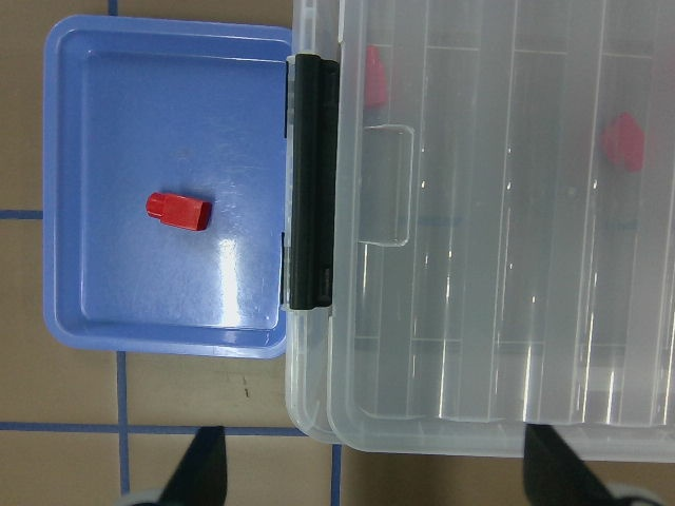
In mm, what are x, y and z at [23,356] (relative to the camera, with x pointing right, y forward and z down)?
(-349, 533, 115)

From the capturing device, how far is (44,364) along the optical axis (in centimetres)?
53.3

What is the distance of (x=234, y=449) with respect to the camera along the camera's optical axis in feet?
1.783

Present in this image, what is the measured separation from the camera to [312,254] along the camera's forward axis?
34.7 centimetres

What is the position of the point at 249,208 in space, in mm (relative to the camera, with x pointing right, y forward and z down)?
(-98, 518, -47)

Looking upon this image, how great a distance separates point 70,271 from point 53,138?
13.7cm

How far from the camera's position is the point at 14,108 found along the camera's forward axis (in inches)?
20.01

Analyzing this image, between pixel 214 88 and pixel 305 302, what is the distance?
0.920 feet

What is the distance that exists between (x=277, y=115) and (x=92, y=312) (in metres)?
0.291

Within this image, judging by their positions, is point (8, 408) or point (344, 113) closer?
point (344, 113)

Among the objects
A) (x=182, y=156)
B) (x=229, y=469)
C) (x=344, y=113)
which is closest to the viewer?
(x=344, y=113)

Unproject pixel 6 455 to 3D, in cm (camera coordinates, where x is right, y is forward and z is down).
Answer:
(-37.6, 54.4, 22.9)

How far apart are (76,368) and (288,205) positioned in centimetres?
35.1

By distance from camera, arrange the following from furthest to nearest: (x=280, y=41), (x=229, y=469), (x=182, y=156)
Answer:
(x=229, y=469) → (x=182, y=156) → (x=280, y=41)

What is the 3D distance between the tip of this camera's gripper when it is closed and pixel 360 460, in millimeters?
423

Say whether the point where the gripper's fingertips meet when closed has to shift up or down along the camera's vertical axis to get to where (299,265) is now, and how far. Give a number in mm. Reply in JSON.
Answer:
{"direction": "up", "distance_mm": 49}

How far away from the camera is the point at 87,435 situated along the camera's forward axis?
0.542 meters

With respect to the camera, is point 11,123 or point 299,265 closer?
point 299,265

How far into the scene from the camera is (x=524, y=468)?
14.5 cm

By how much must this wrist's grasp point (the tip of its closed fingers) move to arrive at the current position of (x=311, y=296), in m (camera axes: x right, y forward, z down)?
(-0.034, 0.189, -0.027)

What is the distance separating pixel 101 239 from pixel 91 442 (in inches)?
8.96

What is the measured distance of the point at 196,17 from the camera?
0.499 metres

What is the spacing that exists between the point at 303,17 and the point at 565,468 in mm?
314

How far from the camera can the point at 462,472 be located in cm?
54.8

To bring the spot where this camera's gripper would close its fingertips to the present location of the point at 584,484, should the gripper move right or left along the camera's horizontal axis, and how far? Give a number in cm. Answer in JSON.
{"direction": "right", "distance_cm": 4.4}

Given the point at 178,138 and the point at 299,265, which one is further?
the point at 178,138

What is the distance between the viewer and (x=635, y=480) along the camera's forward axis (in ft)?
1.807
